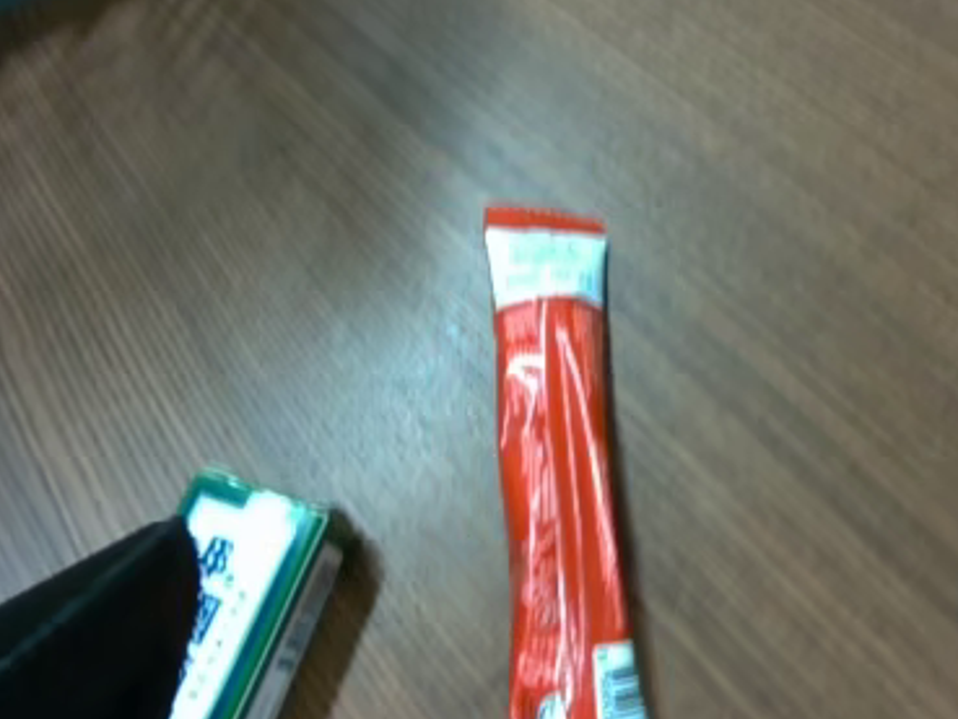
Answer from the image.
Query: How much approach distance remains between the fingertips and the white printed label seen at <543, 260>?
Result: 13.1 centimetres
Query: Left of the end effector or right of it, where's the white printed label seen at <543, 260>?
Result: Left
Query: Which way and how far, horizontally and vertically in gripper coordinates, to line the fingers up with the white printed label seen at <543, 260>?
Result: 1.1 centimetres left, then 2.2 centimetres down
